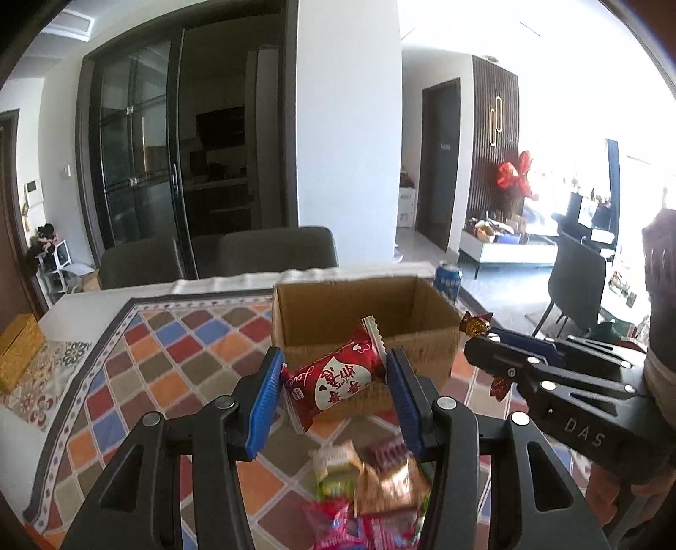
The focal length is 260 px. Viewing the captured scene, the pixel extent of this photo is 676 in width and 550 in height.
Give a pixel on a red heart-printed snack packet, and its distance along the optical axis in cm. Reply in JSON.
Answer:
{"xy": [333, 372], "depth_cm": 10.3}

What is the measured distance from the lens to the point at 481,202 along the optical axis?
2280 mm

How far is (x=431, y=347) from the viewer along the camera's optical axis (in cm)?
28.2

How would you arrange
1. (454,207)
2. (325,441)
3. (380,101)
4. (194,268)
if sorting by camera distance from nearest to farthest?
(325,441), (380,101), (194,268), (454,207)

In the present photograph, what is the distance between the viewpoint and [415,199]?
3.43 m

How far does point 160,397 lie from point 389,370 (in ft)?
1.39

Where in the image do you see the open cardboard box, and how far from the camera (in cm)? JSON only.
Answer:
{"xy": [359, 305], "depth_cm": 40.7}

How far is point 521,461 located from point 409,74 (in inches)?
167.80

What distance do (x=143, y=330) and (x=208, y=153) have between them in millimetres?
3287

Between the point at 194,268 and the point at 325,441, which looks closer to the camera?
the point at 325,441

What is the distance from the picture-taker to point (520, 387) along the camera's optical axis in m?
0.10

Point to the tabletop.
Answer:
[85,303]

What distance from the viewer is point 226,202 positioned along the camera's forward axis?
303.5cm

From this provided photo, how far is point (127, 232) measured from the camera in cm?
136.1

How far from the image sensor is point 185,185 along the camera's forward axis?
290.9 centimetres

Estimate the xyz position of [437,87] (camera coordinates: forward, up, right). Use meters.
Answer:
(2.281, 2.428, 1.252)

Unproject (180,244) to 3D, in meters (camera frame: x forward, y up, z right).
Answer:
(1.456, 0.279, -0.999)

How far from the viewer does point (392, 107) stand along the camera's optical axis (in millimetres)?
1172

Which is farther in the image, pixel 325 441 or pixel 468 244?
pixel 468 244

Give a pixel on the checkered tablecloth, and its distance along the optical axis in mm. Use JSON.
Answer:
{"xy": [168, 360], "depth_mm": 418}

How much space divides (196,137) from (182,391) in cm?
356.5
